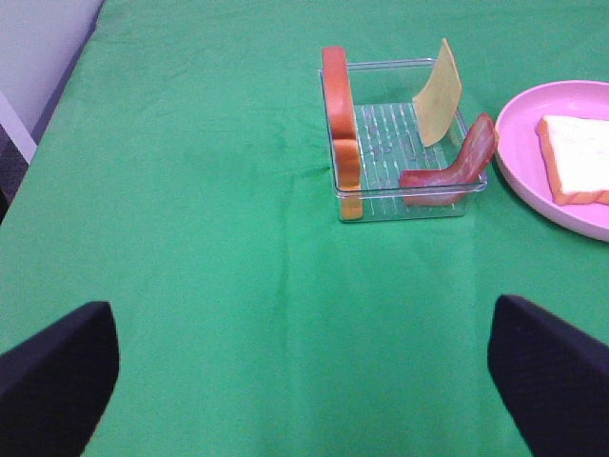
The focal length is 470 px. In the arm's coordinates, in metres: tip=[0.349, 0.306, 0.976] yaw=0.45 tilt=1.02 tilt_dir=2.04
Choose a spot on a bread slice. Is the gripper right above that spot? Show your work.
Bread slice: at (574, 142)
Spot straight below the gripper: below the picture
Offset right in the picture ≈ 0.261 m
Offset up in the picture ≈ 0.280 m
Picture right, in the arm's axes = (cos(yaw), sin(yaw)) = (cos(0.45), sin(0.45)) = (0.900, 0.435)
Picture up, in the arm's axes = (-sin(yaw), cos(yaw)) = (-0.435, 0.900)
Move = offset right × picture right + offset up × picture up = 0.261 × (0.900, 0.435) + 0.280 × (-0.435, 0.900) = (0.113, 0.366) m
Goal = tip + move = (0.349, 0.306) + (0.113, 0.366) = (0.462, 0.672) m
Length of the move = √(0.113² + 0.366²) = 0.383 m
Lined up (within 0.02 m)? 0.383 ≥ 0.02, so no
